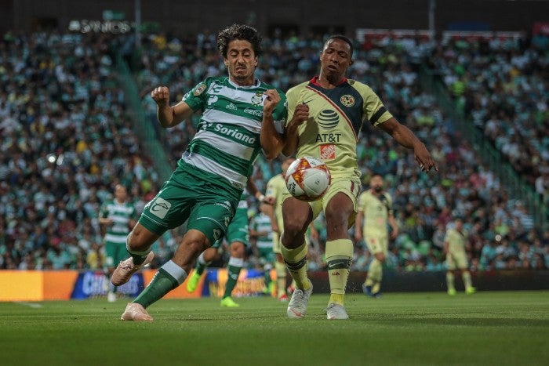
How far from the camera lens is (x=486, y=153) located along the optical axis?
3231 centimetres

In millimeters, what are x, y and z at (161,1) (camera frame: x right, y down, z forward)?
(-4722, -7635, 40312)

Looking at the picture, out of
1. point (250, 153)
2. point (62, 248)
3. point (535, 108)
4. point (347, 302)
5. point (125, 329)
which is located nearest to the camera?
point (125, 329)

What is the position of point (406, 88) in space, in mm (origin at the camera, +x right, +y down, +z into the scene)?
(4694, -3371, 34125)

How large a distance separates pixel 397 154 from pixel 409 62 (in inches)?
285

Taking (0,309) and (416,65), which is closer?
(0,309)

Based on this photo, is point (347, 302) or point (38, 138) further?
point (38, 138)

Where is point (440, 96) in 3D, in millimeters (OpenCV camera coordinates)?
(5973, -3106, 34594)

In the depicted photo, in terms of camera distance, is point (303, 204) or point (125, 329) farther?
point (303, 204)

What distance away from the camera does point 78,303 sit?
656 inches

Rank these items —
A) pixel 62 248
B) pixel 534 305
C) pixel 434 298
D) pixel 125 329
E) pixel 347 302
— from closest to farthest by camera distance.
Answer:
pixel 125 329
pixel 534 305
pixel 347 302
pixel 434 298
pixel 62 248

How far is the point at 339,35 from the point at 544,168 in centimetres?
2278

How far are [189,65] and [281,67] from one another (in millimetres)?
3318

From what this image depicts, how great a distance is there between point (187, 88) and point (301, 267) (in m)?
22.3

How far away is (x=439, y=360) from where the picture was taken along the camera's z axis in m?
5.02

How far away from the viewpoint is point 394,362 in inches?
195

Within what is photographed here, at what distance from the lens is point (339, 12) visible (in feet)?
140

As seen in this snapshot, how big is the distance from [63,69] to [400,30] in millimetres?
18040

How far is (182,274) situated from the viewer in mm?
8266

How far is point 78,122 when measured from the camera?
93.5 ft

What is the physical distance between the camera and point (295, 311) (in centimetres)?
936

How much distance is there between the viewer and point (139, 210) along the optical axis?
25.2 m

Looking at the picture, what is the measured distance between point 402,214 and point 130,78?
10.2 m
